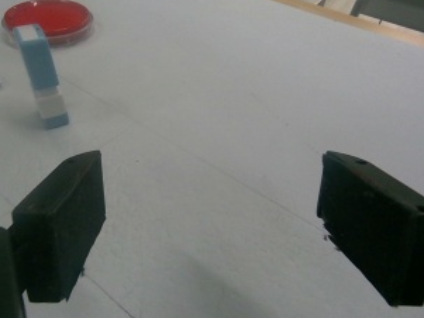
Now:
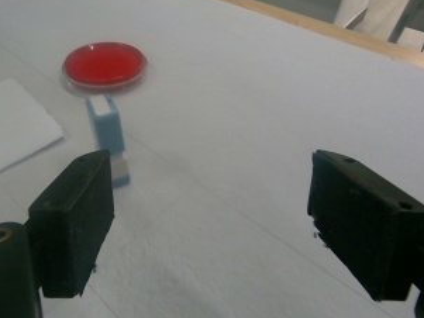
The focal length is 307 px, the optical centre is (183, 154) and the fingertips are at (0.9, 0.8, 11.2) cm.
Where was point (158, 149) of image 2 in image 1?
[100, 95]
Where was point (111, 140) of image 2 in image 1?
[41, 70]
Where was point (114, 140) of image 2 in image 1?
[45, 71]
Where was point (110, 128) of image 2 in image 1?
[38, 57]
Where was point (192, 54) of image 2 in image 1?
[141, 13]
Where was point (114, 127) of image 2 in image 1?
[44, 56]
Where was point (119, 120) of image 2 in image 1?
[48, 50]
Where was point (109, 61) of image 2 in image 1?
[52, 15]
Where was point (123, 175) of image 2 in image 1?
[59, 113]
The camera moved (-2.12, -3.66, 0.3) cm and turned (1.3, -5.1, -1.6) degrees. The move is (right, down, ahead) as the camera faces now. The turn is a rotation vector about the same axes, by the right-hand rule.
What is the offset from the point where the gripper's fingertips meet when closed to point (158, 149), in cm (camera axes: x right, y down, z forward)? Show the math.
Same point in image 1: (100, 95)
Lens distortion: small
Without the rotation = (100, 95) rotated by (-1.3, 5.1, 1.6) degrees = (131, 101)
Shift in y = 101 - 149 = -48 px
Pixels from centre = 101 - 154 = -53 px
Depth = (focal length * move down - pixels from centre * move ahead) / shift = (307 * (-3.66) - (-53) * 0.3) / (-48) = (-1123.62 - (-15.9)) / (-48) = -1107.72 / (-48) = 23.1 cm
Right of the camera = (x - centre x) * depth / focal length = (158 - 183) * 23.1 / 307 = -1.9 cm
Down from the camera = (y - centre y) * depth / focal length = (149 - 154) * 23.1 / 307 = -0.4 cm
From the fingertips = (right, down, depth) - fingertips = (-1.9, -0.4, 23.1) - (0.9, 0.8, 11.2) = (-2.8, -1.2, 11.9) cm
Is that point where the fingertips would close? no
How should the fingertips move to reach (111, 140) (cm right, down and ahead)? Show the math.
Same point in image 1: (41, 70)
Lens distortion: small
Without the rotation = (41, 70) rotated by (-1.3, 5.1, 1.6) degrees = (76, 77)
Shift in y = 77 - 140 = -63 px
Pixels from centre = 77 - 154 = -77 px
Depth = (focal length * move down - pixels from centre * move ahead) / shift = (307 * (-3.66) - (-77) * 0.3) / (-63) = (-1123.62 - (-23.1)) / (-63) = -1100.52 / (-63) = 17.5 cm
Right of the camera = (x - centre x) * depth / focal length = (111 - 183) * 17.5 / 307 = -4.1 cm
Down from the camera = (y - centre y) * depth / focal length = (140 - 154) * 17.5 / 307 = -0.8 cm
From the fingertips = (right, down, depth) - fingertips = (-4.1, -0.8, 17.5) - (0.9, 0.8, 11.2) = (-5.0, -1.6, 6.3) cm
Is that point where the fingertips would close? no
